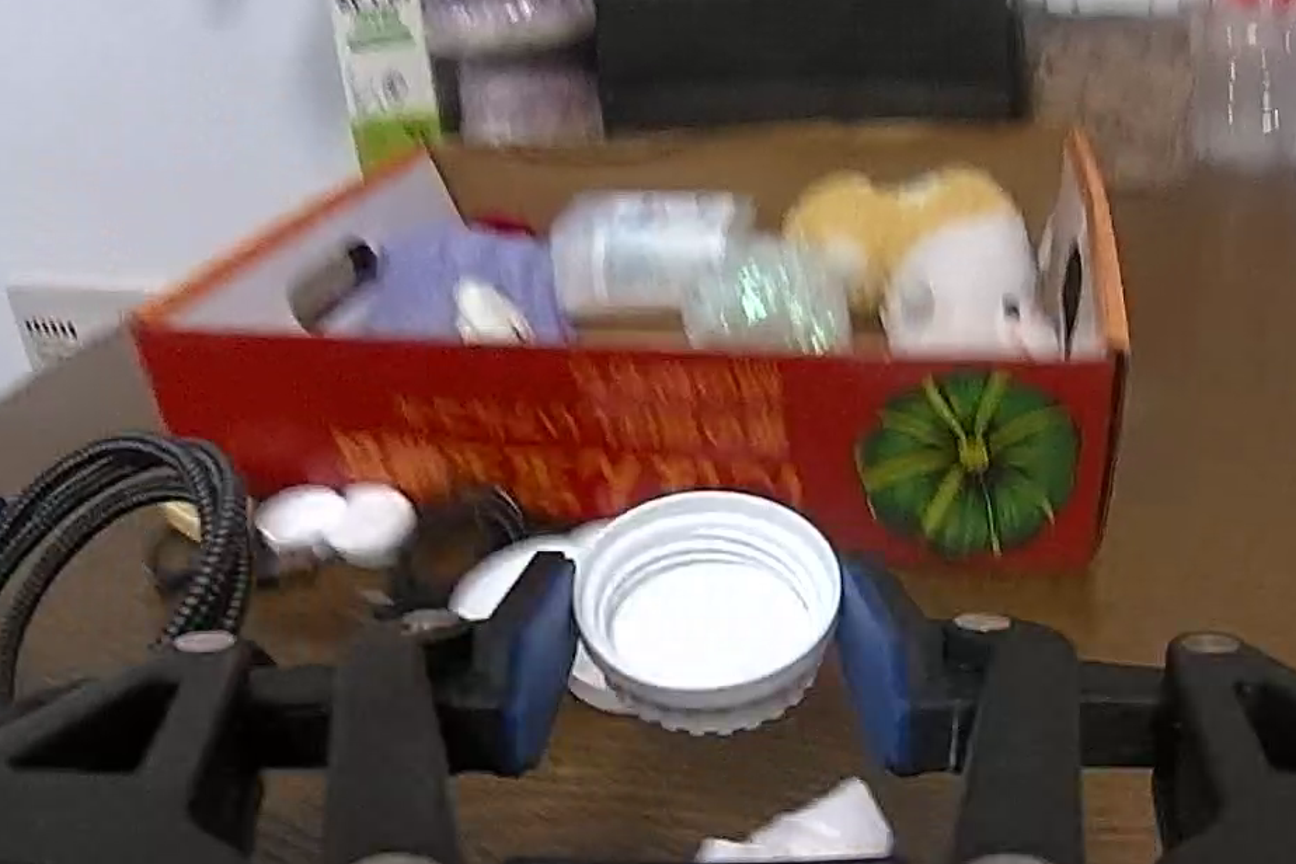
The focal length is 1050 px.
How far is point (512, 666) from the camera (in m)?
0.103
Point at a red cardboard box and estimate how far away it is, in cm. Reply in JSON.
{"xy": [951, 459], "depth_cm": 27.0}
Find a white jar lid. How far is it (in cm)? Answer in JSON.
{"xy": [686, 630], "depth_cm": 13.4}
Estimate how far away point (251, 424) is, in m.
0.336
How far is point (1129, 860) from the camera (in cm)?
18.6
